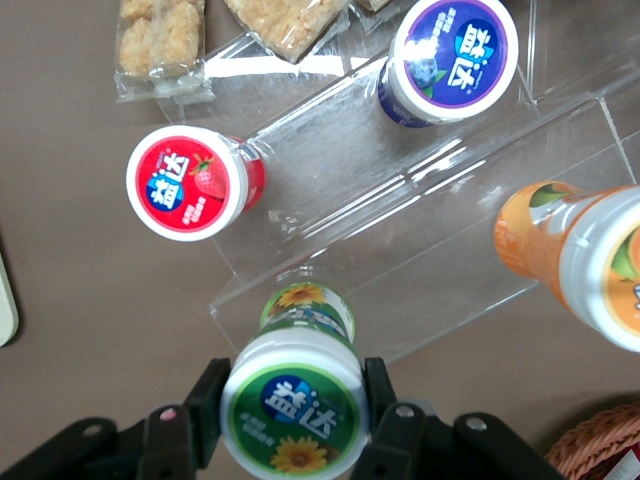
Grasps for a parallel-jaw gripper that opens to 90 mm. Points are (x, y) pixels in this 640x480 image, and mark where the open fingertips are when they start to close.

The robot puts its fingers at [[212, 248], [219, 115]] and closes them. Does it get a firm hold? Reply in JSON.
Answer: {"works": true}

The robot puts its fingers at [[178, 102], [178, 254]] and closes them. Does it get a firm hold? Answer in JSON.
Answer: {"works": true}

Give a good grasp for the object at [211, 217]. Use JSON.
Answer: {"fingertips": [[192, 111], [216, 249]]}

